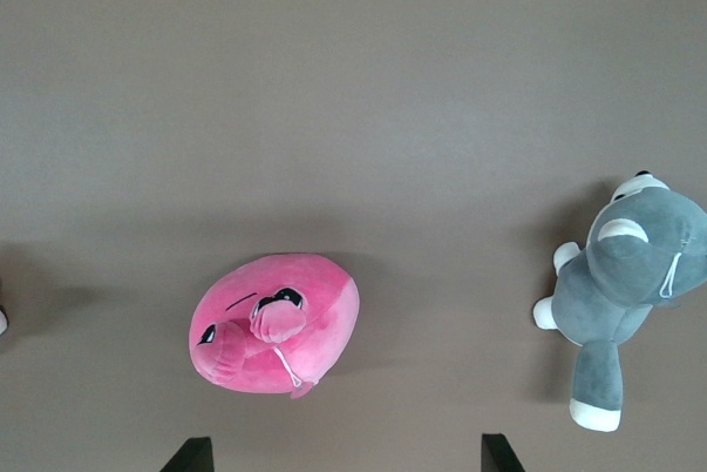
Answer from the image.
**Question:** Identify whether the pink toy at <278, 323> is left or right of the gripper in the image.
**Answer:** Left.

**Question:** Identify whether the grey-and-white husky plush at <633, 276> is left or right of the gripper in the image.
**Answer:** Right.

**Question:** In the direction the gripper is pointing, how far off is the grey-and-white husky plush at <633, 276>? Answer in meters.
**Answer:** 0.261 m.

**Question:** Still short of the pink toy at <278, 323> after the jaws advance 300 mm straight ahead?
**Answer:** No.

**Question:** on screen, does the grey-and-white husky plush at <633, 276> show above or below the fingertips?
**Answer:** Above.

